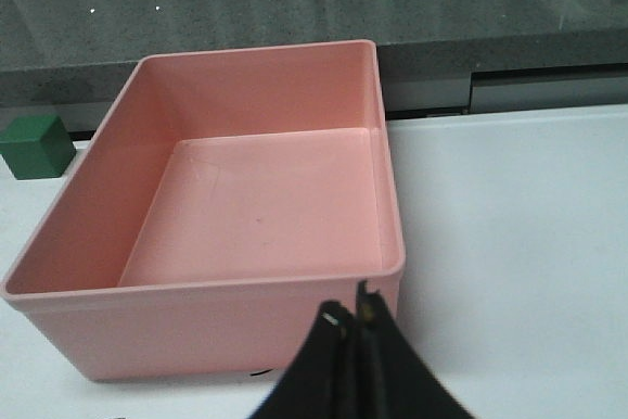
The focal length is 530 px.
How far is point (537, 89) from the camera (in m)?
0.59
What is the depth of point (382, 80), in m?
0.58
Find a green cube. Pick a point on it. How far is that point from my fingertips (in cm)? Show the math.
Where the fingertips would meet: at (357, 340), depth ≈ 11.7 cm
Green cube: at (37, 147), depth ≈ 54.2 cm
Ahead = object depth − fingertip depth = 54.2 − 11.7 = 42.5 cm
Right of the fingertips ≈ -31.1 cm
Down from the fingertips ≈ -7.9 cm
Total distance = √(ahead² + right² + down²) = √(42.5² + (-31.1)² + (-7.9)²) = 53.3 cm
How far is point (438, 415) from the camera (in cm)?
7.2
